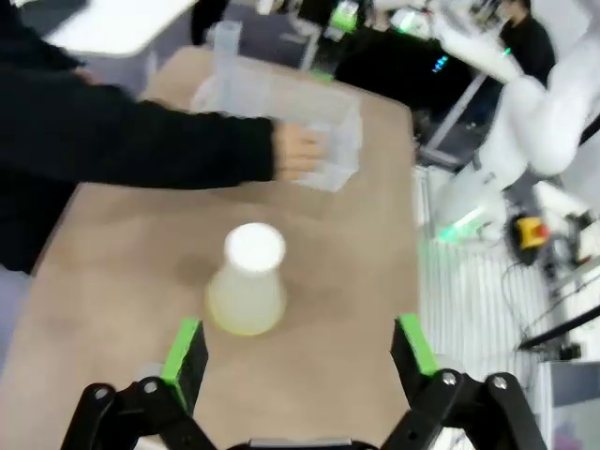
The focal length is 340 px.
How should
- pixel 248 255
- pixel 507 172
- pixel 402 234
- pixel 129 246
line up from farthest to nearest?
pixel 507 172 → pixel 402 234 → pixel 129 246 → pixel 248 255

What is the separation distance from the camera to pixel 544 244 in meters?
0.814

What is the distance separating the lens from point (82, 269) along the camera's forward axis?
42.0 cm

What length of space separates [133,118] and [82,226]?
22.1 cm

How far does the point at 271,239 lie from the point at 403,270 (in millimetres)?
303

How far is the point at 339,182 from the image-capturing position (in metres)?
0.564

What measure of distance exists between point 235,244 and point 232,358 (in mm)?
185

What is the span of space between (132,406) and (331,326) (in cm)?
40.2

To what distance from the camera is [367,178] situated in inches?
24.96

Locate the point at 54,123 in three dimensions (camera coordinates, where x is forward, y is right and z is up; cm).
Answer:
(28.5, -26.4, 11.7)

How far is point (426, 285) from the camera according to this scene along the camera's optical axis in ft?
2.280

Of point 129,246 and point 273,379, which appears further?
point 129,246

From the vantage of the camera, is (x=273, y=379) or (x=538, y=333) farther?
(x=538, y=333)

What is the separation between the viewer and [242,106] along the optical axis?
0.656 m

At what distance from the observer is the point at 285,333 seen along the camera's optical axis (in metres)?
0.447

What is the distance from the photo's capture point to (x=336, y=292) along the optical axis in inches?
19.51

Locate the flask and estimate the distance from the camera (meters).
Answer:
[246,291], 0.349 meters

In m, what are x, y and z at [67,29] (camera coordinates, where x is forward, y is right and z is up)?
(0.730, -0.712, 0.622)
